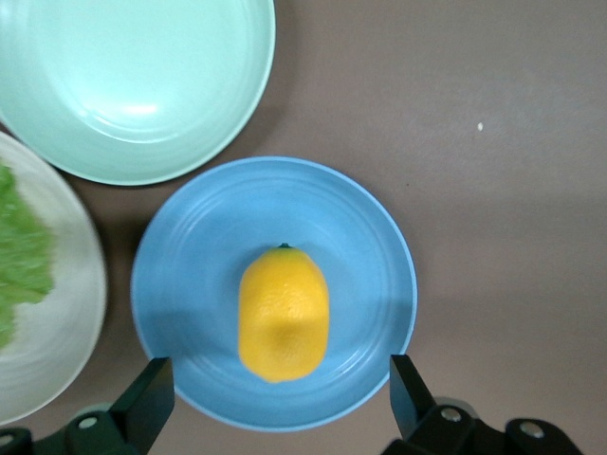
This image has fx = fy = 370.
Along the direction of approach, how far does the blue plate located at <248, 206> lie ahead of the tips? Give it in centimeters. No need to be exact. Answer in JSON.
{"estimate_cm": 10}
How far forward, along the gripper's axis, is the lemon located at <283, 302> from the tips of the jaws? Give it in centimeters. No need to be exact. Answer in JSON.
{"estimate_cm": 6}
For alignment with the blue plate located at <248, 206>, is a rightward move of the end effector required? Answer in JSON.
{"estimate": false}
